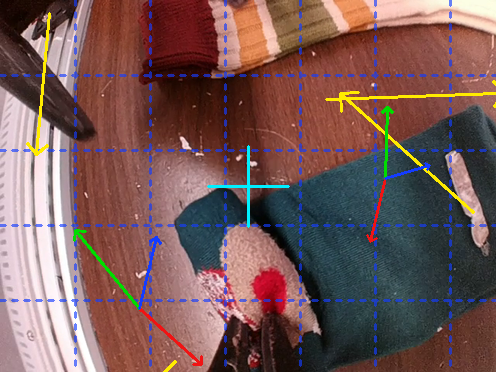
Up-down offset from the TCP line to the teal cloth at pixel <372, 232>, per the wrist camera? 3.2 cm up
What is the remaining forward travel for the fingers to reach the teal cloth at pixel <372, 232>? Roughly 1.5 cm
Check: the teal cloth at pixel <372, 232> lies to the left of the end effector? Nope
